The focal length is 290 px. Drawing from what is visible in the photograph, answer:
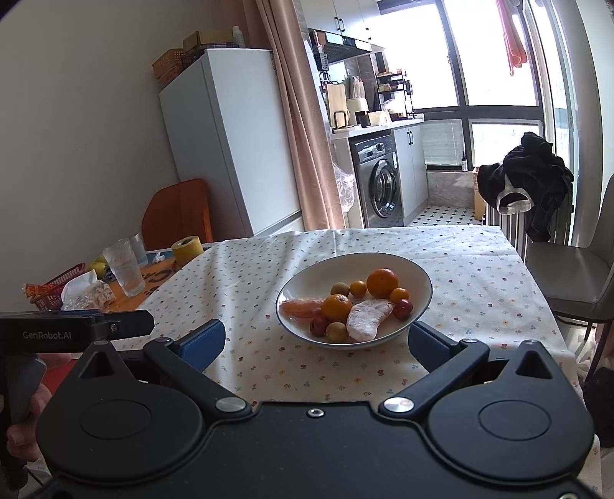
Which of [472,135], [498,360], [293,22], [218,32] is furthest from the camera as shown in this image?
[472,135]

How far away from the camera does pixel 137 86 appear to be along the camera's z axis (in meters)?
1.109

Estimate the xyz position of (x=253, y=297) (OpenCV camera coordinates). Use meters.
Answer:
(-0.105, 0.074, 0.473)

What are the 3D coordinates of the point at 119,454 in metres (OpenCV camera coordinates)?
(-0.036, 0.037, 0.034)

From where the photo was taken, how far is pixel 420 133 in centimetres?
250.1

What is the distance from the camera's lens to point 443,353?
93mm

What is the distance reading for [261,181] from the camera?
4.001 feet

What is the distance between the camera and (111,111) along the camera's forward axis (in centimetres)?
103.8

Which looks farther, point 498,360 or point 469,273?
point 469,273

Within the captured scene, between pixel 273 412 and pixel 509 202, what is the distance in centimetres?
127.3

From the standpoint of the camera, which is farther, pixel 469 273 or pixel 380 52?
pixel 380 52

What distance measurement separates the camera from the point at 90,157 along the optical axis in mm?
1009

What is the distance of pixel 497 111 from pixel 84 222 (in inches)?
123.15

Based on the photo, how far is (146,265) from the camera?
2.449 ft

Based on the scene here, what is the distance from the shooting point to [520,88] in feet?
5.627

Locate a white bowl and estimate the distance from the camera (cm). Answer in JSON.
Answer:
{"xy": [299, 284], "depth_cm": 42.2}

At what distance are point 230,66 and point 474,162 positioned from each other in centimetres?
237.5

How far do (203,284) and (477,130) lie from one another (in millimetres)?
2750
